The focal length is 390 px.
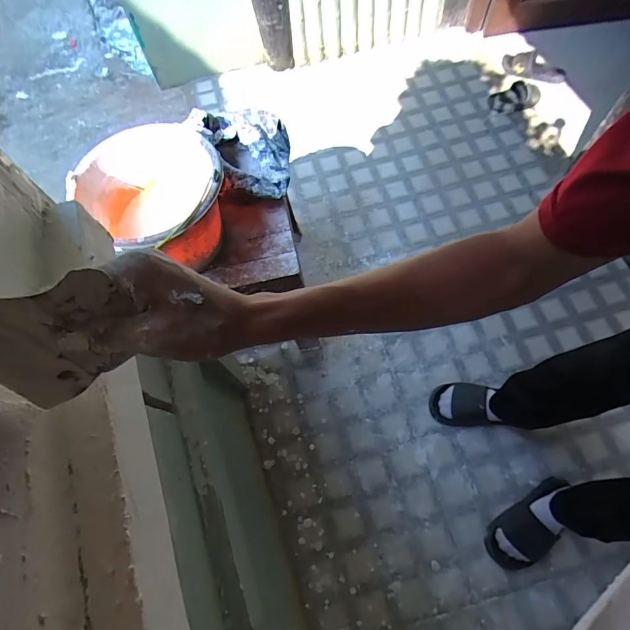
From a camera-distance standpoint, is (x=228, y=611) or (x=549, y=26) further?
(x=549, y=26)

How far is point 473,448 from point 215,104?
62.04 inches

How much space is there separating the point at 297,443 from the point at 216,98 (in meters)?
1.370

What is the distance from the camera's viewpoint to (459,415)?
1.101 metres

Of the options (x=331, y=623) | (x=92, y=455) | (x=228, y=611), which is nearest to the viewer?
(x=92, y=455)

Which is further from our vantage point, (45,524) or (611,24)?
(611,24)

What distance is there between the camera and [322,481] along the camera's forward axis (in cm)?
108.6

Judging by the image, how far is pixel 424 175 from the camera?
1467mm

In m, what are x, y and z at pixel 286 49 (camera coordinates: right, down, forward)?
(-0.107, -1.017, 1.499)

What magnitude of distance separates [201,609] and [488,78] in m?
1.955

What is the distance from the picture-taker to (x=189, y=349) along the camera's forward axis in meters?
0.254

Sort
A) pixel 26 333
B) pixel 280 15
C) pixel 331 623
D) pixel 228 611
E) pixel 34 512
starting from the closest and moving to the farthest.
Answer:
pixel 26 333, pixel 34 512, pixel 228 611, pixel 331 623, pixel 280 15

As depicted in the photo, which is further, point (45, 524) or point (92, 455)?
point (92, 455)

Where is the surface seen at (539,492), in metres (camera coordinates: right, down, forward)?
(0.590, 0.467, 1.031)

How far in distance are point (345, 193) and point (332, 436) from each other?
873mm

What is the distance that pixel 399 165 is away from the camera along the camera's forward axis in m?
1.496

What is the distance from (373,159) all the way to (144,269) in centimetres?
143.1

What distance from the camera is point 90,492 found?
0.316 m

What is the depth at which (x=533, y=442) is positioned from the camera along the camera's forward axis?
1.095m

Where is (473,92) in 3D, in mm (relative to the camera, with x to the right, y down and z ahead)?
(638, -893, 1574)

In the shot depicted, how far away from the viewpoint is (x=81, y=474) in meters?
0.322

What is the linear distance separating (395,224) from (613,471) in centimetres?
96.9

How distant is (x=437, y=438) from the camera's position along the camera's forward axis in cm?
111.0
